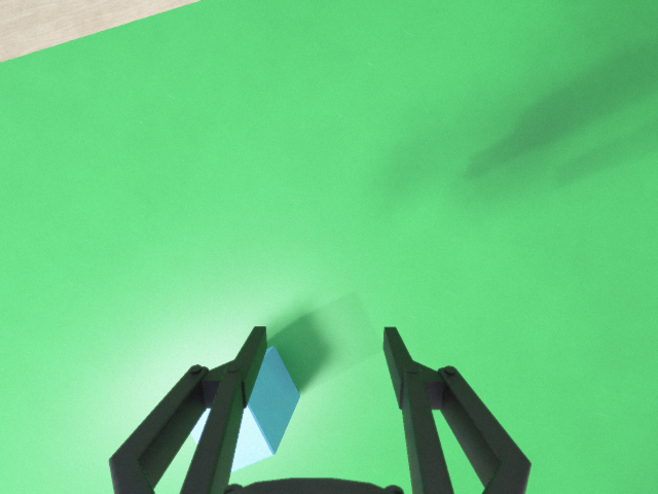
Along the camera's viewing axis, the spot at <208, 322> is 31 centimetres out.
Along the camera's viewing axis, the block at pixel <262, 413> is 23 centimetres out.
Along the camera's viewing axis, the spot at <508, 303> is 27 centimetres out.
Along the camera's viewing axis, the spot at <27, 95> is 32 centimetres out.
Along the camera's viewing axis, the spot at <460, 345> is 27 centimetres out.
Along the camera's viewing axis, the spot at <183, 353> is 31 centimetres out.
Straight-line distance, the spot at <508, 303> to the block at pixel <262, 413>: 22 centimetres.
